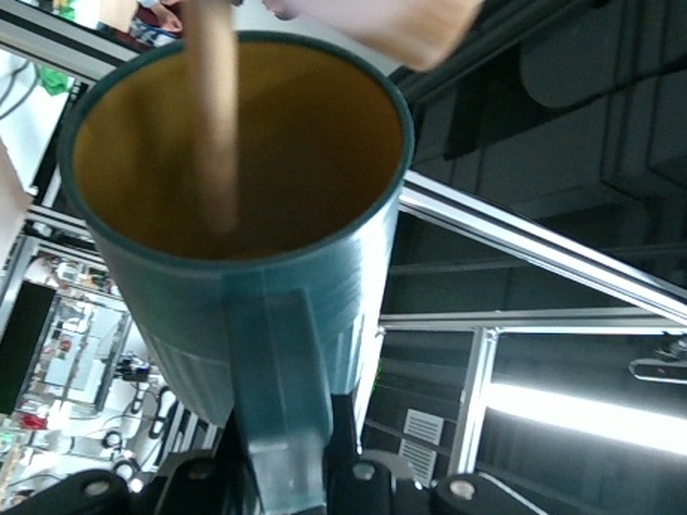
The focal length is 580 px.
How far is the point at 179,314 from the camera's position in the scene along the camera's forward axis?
126 millimetres

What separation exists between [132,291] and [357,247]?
51 mm

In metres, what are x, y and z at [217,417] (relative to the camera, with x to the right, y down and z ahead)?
(-0.036, 0.045, 0.164)

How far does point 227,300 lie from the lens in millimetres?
119

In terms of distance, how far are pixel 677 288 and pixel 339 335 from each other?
0.91m

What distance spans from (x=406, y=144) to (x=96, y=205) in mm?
75

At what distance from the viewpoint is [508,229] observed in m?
0.77

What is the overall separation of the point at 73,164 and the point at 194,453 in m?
0.07

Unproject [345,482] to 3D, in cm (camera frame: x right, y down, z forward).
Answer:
(0.0, 4.5, 11.7)

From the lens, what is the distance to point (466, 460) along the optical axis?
4.556 ft

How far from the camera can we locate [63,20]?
568 mm

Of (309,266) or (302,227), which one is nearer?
(309,266)

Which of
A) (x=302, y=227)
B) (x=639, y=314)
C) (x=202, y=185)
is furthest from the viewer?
(x=639, y=314)

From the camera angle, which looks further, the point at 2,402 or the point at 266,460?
the point at 2,402

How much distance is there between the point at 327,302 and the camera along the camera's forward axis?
129 mm

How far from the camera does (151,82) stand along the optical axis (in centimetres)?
14.9

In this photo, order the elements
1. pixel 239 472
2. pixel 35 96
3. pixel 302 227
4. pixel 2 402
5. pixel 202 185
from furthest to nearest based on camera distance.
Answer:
1. pixel 2 402
2. pixel 35 96
3. pixel 302 227
4. pixel 202 185
5. pixel 239 472

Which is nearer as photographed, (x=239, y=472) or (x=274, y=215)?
(x=239, y=472)

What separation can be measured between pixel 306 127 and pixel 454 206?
1.916ft

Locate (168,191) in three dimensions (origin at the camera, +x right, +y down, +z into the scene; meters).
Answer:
(-0.052, -0.020, 0.170)

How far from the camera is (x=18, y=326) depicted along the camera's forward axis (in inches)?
85.42

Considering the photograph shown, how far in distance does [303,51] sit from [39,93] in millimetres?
1359

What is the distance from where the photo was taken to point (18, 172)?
1380 mm
